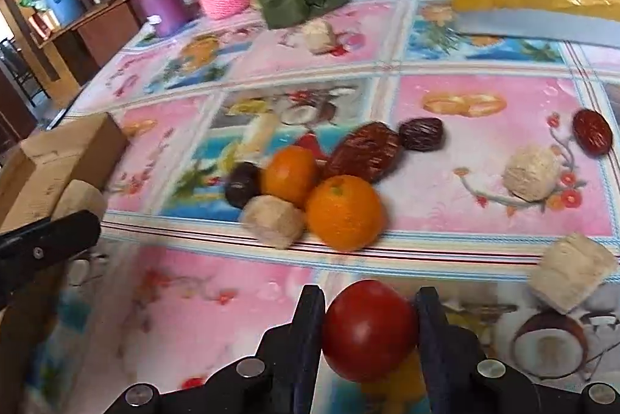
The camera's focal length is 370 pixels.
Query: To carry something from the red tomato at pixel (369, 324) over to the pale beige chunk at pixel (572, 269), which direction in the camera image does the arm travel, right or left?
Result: right
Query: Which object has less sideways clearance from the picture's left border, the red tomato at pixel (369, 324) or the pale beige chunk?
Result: the red tomato
